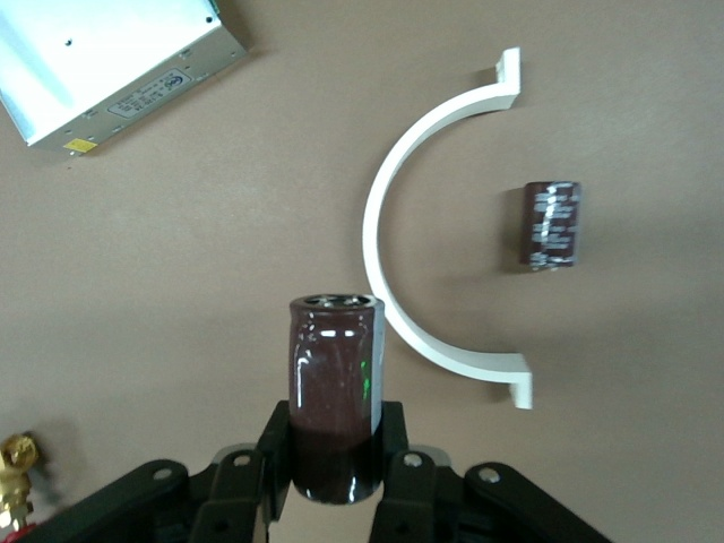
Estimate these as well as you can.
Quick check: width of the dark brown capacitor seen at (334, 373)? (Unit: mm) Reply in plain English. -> The real-world width of the dark brown capacitor seen at (334, 373) is close to 29 mm.
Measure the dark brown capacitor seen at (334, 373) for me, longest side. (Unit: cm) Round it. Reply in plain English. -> Along its longest axis, the dark brown capacitor seen at (334, 373) measures 6 cm.
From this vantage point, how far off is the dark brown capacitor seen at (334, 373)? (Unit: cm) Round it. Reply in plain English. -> The dark brown capacitor seen at (334, 373) sits 13 cm from the camera.
